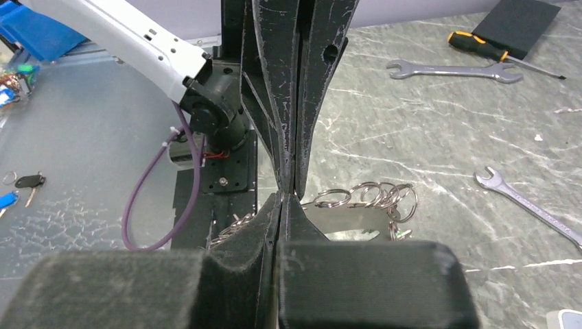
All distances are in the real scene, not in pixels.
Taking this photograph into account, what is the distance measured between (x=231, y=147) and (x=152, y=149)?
0.147m

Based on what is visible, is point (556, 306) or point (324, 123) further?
point (324, 123)

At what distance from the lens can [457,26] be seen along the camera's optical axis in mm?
601

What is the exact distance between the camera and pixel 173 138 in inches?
19.96

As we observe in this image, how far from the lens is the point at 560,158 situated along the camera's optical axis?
0.427 metres

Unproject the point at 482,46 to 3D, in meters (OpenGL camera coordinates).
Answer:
(0.338, 0.212, -0.535)

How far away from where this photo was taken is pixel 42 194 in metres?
0.480

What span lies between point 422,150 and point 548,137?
19.1 cm

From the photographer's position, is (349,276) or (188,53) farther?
(188,53)

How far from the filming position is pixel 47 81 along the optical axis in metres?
0.633

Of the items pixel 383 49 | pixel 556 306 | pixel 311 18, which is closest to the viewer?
pixel 311 18

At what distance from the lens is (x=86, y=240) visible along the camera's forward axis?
16.93 inches

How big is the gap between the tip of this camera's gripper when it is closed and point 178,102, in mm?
296

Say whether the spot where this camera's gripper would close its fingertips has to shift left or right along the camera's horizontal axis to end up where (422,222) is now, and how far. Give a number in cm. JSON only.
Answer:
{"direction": "right", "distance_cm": 17.5}

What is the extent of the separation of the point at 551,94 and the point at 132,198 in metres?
0.697

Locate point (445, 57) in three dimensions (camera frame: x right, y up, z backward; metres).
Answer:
(0.281, 0.198, -0.557)

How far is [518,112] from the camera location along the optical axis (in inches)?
18.73

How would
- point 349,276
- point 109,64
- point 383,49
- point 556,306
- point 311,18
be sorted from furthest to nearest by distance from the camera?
point 109,64 > point 383,49 > point 556,306 > point 311,18 > point 349,276

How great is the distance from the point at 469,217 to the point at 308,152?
0.336m

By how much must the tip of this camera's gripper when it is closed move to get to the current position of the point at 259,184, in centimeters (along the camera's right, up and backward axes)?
(-5.1, -1.3, -30.6)

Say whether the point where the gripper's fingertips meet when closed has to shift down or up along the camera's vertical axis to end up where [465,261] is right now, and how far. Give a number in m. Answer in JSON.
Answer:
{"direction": "down", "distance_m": 0.104}

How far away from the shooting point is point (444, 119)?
0.484 meters

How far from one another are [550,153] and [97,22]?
62.1cm

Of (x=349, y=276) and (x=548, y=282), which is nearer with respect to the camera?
(x=349, y=276)

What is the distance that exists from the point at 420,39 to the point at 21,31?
0.807 metres

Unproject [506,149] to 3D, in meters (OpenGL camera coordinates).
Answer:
(0.317, 0.021, -0.444)

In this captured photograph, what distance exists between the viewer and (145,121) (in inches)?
21.30
